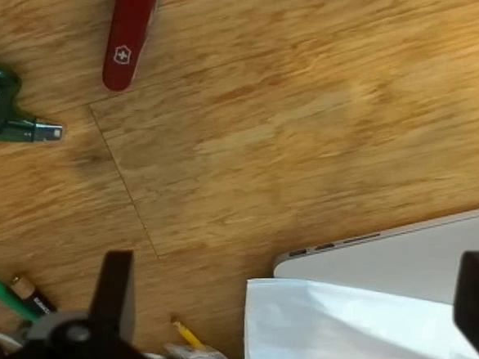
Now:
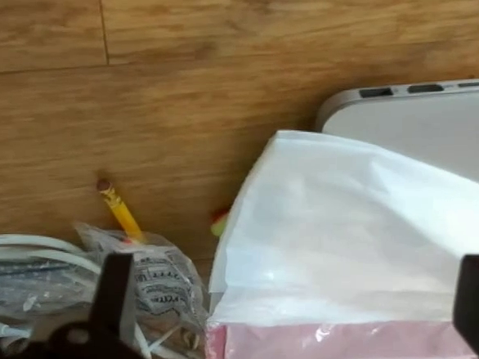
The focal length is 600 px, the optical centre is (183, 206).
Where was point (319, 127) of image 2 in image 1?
[272, 275]
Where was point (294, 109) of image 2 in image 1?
[262, 266]
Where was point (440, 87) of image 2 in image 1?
[333, 244]
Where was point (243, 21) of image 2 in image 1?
[216, 230]
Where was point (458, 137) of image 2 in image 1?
[359, 269]
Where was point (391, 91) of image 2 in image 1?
[306, 251]
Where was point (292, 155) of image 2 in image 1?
[262, 292]
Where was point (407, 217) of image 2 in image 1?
[344, 319]
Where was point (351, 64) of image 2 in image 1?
[281, 240]
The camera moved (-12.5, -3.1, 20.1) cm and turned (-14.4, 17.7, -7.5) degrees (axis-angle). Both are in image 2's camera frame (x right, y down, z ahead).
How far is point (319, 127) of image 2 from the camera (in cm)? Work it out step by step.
Match in image 1: (272, 275)
Lens distortion: small
Without the rotation = (272, 275) rotated by (14.4, -17.7, 7.5) degrees = (85, 121)
Parallax in x = 85 - 319 = -234 px
Pixels from centre = 85 - 183 = -98 px
Depth = (focal length · move right - pixels from centre · move ahead) / parallax = (600 · (-12.5) - (-98) · 20.1) / (-234) = (-7500 - (-1969.8)) / (-234) = -5530.2 / (-234) = 23.6 cm
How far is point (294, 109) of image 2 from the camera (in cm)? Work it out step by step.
Match in image 1: (262, 266)
Lens distortion: small
Without the rotation = (262, 266) rotated by (14.4, -17.7, 7.5) degrees = (76, 111)
Parallax in x = 76 - 294 = -218 px
Pixels from centre = 76 - 183 = -107 px
Depth = (focal length · move right - pixels from centre · move ahead) / parallax = (600 · (-12.5) - (-107) · 20.1) / (-218) = (-7500 - (-2150.7)) / (-218) = -5349.3 / (-218) = 24.5 cm
